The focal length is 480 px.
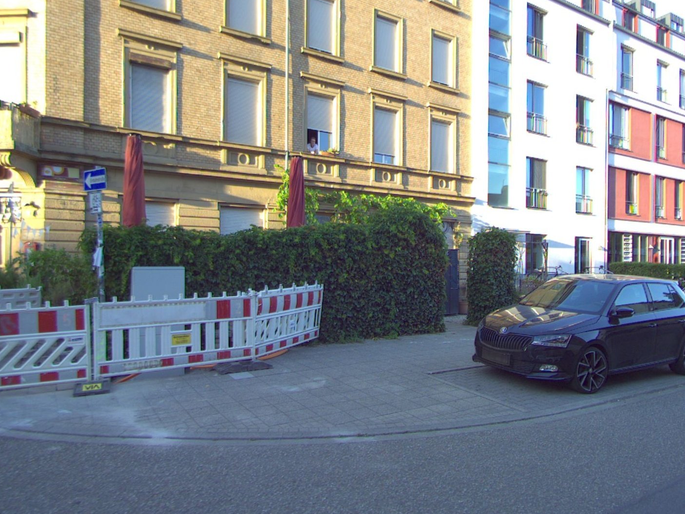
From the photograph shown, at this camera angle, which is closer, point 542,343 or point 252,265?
point 542,343

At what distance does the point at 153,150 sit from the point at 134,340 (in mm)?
8657

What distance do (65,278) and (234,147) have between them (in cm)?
856

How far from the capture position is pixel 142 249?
7.47m

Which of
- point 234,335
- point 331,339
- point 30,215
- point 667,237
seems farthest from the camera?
point 667,237

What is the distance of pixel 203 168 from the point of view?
14755 mm

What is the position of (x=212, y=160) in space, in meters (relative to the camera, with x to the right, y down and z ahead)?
(-4.12, -2.92, 15.14)

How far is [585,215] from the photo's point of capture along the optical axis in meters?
25.6

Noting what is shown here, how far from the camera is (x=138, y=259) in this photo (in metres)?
7.46

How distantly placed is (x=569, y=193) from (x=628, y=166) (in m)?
6.15

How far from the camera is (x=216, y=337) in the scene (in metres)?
6.76

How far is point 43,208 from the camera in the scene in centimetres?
1266

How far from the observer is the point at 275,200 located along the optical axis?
16.2 meters

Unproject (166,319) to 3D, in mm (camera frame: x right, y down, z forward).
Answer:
(-2392, 820, 6490)

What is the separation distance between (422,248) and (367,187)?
8.02 meters

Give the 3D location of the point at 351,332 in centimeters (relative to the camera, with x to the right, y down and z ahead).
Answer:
(17, 142, 946)

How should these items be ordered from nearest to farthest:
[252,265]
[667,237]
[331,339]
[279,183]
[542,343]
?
[542,343] < [252,265] < [331,339] < [279,183] < [667,237]

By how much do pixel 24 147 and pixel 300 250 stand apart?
27.1 feet

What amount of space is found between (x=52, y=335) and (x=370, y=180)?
45.4ft

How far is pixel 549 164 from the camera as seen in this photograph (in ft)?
78.2

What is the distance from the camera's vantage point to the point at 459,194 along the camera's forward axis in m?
20.5

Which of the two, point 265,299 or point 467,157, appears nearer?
point 265,299

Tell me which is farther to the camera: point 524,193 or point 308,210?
point 524,193
